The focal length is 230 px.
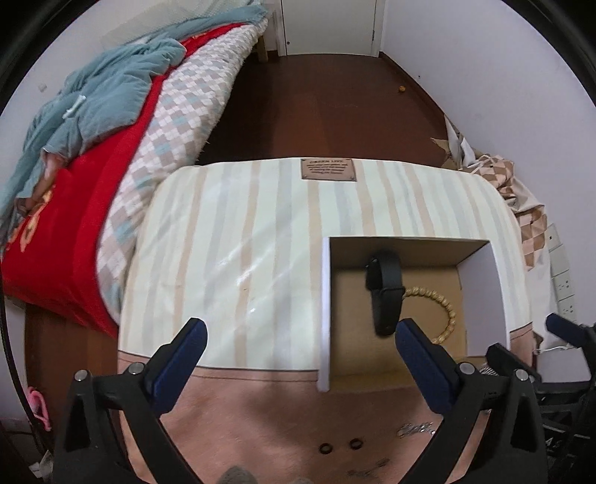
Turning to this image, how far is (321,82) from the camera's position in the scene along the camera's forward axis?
1.21m

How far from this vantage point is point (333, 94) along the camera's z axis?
113.6 cm

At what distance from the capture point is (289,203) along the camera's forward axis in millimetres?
279

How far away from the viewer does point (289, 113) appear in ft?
3.47

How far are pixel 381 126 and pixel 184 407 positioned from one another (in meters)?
1.29

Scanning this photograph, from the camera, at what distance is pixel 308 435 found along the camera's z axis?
17.7cm

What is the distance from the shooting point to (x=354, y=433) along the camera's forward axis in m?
0.17

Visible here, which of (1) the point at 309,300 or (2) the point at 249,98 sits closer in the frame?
(1) the point at 309,300

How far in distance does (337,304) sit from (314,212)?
113 millimetres

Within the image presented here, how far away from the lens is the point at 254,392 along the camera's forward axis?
0.20 metres

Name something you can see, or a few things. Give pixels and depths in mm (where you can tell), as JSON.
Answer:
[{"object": "striped table", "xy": [238, 261], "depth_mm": 252}, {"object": "open cardboard box", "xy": [325, 298], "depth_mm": 163}, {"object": "black wristband", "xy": [385, 287], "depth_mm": 182}, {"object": "wooden bead bracelet", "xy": [442, 315]}, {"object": "brown label", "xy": [328, 169], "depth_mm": 298}]

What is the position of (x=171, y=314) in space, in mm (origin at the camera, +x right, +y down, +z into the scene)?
(-150, 71, 230)

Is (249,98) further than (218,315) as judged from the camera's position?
Yes

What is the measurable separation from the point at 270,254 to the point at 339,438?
0.22 m

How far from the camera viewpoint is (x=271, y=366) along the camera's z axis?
20.8 centimetres

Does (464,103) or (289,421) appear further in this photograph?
(464,103)

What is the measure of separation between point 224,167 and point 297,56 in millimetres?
1981

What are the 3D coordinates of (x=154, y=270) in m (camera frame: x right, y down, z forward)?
(-0.189, 0.022, 0.252)
